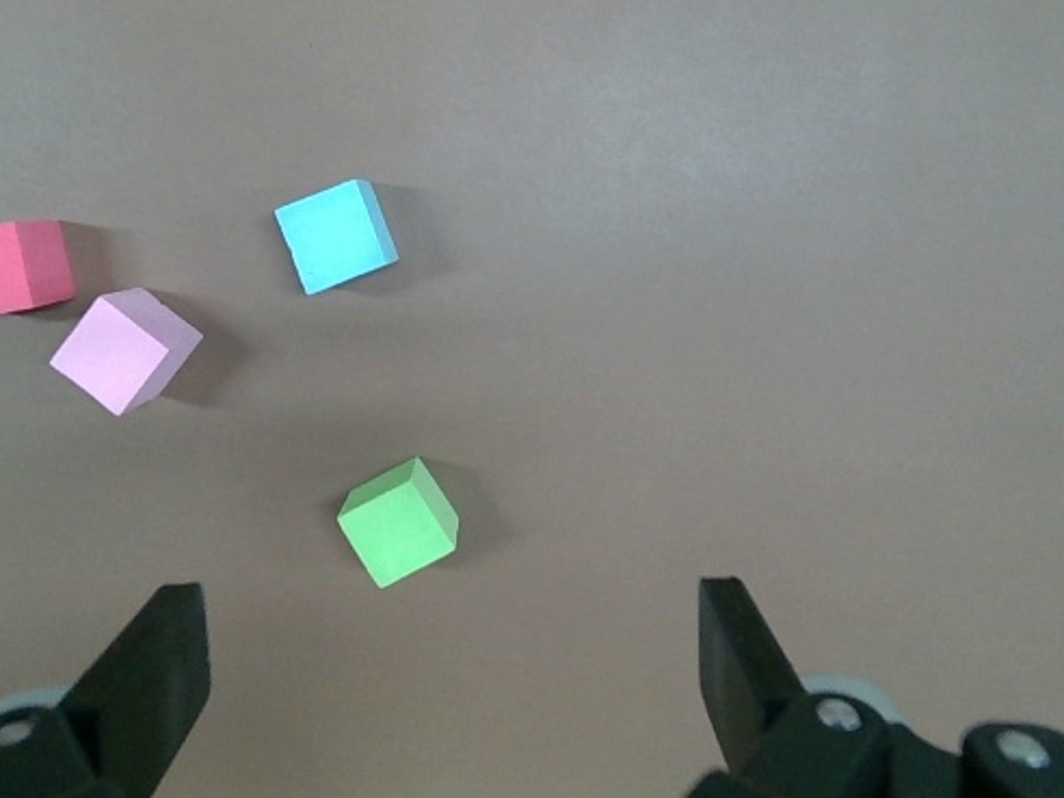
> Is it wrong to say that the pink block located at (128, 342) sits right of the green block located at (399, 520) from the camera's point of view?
Yes.
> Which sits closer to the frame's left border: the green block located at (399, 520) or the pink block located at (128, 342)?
The pink block.
